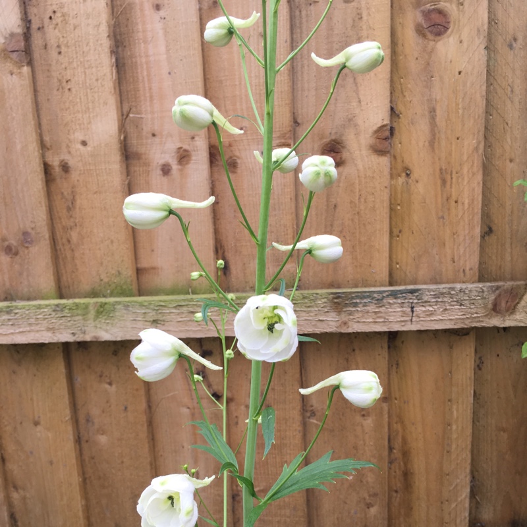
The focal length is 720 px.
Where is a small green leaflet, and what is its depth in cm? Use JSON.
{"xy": [268, 428], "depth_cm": 37.5}
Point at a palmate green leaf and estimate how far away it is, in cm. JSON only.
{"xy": [313, 475], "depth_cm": 36.5}
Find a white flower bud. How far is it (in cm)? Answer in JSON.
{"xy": [155, 208], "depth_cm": 35.6}
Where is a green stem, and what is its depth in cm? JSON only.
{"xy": [230, 182], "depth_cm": 33.8}
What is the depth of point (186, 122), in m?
0.351
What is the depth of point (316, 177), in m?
0.343
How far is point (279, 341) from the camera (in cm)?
32.3
